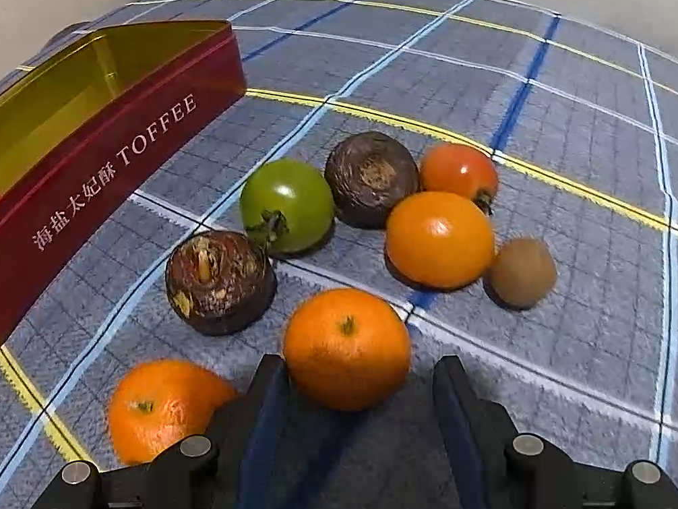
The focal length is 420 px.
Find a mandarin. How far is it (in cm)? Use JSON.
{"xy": [346, 348], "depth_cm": 11.0}
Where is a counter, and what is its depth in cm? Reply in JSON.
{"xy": [665, 274], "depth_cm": 15.3}
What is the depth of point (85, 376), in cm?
13.2
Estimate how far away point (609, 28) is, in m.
0.597
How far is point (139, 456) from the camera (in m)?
0.089
